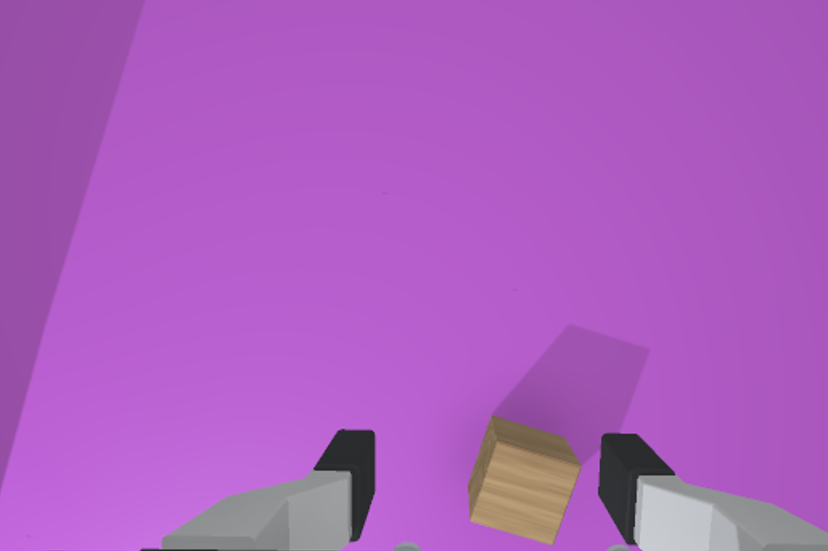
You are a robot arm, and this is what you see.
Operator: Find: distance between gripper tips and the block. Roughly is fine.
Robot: 5 inches
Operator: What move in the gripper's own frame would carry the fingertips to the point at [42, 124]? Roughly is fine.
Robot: 9 inches left, then 5 inches up, then 6 inches forward
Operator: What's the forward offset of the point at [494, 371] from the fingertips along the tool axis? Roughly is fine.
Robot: 6 inches
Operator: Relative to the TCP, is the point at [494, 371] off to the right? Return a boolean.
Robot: true
